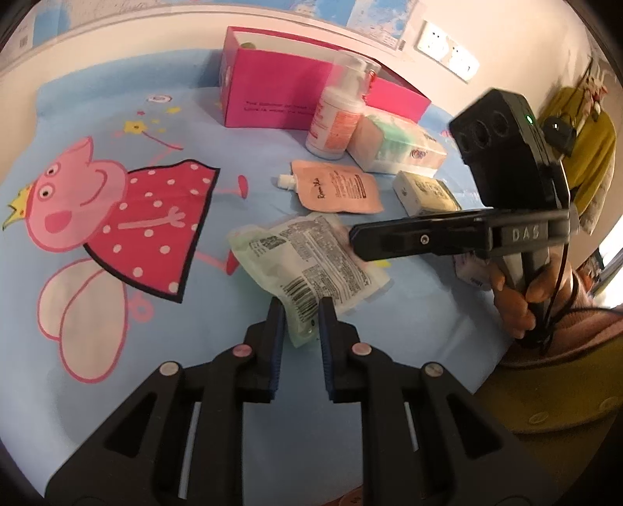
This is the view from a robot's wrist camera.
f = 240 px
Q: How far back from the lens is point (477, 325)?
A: 6.1in from the camera.
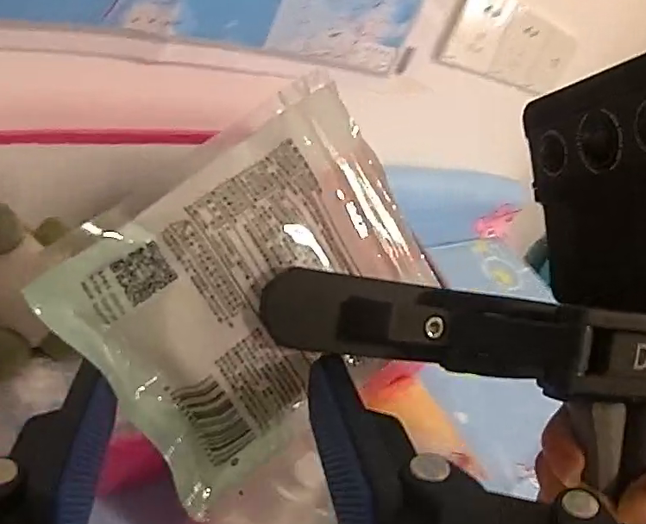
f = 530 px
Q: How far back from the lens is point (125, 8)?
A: 10.3in from the camera.
